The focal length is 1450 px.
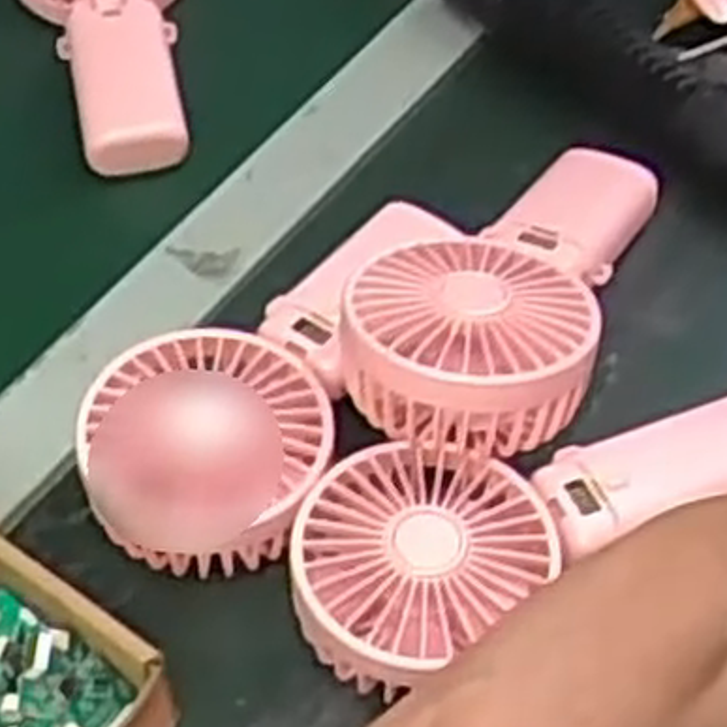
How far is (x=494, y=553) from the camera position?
471mm

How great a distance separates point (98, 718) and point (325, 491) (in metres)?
0.10

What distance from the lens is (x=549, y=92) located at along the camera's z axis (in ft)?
2.06

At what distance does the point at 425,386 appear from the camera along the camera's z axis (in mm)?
469

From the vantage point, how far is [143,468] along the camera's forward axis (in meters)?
0.48

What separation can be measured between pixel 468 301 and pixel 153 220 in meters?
0.44

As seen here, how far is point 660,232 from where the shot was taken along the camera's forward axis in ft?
2.02

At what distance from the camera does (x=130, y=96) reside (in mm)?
626

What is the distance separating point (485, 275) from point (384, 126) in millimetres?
171

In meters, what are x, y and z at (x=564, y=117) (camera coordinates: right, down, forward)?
(0.086, -0.104, 0.622)

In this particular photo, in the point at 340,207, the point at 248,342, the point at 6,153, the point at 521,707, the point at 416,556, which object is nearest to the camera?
the point at 521,707

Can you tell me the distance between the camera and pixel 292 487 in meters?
0.48

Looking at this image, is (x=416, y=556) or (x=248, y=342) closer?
(x=416, y=556)

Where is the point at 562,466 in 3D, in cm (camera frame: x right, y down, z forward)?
(6.9, 3.6, 50.1)

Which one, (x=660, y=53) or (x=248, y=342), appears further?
(x=660, y=53)

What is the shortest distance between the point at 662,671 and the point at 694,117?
275 millimetres

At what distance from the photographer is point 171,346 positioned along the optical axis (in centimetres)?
52.8

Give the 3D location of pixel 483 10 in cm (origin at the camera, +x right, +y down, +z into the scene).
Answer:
(5.3, -15.6, 65.1)

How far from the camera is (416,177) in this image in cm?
60.8

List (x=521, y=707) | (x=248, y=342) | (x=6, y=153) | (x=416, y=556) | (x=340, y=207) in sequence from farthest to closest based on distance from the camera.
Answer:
1. (x=6, y=153)
2. (x=340, y=207)
3. (x=248, y=342)
4. (x=416, y=556)
5. (x=521, y=707)

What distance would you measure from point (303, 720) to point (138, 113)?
0.908 feet

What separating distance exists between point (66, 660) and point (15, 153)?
0.48 m

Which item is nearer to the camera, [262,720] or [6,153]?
[262,720]
